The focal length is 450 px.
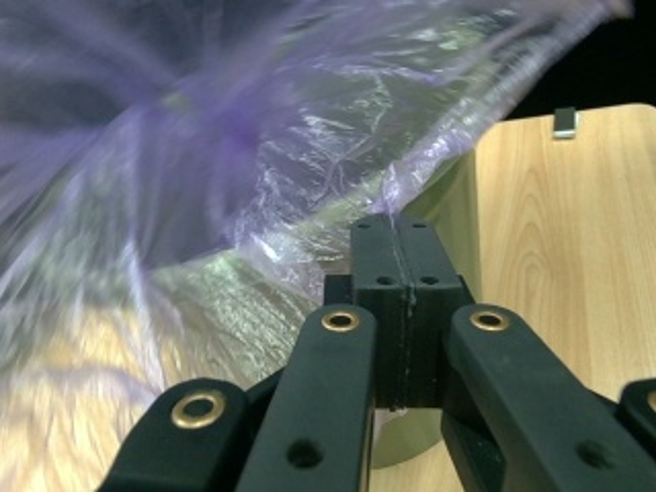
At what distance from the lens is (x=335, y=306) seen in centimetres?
7.7

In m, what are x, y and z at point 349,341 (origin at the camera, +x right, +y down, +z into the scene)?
(0.003, 0.015, 0.069)

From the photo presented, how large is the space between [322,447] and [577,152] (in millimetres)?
453

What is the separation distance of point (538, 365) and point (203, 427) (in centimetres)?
4.6

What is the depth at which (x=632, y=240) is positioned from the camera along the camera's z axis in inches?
12.60

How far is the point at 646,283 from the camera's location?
29.0cm

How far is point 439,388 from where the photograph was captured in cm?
8.6

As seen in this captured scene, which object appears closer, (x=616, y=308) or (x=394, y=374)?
(x=394, y=374)

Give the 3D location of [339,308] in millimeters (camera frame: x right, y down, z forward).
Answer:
(2, 11, 77)

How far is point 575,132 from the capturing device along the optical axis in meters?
0.440

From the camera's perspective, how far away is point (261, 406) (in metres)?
0.068

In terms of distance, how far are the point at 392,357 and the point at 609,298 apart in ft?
0.903

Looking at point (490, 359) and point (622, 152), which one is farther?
point (622, 152)

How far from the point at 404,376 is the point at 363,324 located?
2.1 cm

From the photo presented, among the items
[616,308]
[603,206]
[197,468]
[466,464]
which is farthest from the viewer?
[603,206]

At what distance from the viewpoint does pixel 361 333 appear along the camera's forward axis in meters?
0.071

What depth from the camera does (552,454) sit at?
47 millimetres
